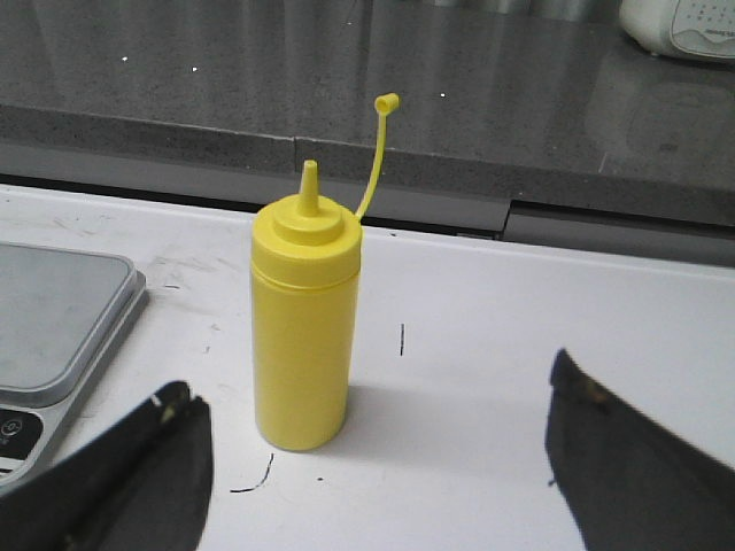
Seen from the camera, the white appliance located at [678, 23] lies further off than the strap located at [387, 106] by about 19.8 in.
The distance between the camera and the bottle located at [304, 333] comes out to 12.3 in.
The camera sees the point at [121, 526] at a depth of 3.1 in.
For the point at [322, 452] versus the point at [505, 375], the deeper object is the point at [505, 375].
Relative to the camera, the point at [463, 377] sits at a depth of 17.6 in.
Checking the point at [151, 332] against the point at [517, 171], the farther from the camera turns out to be the point at [517, 171].
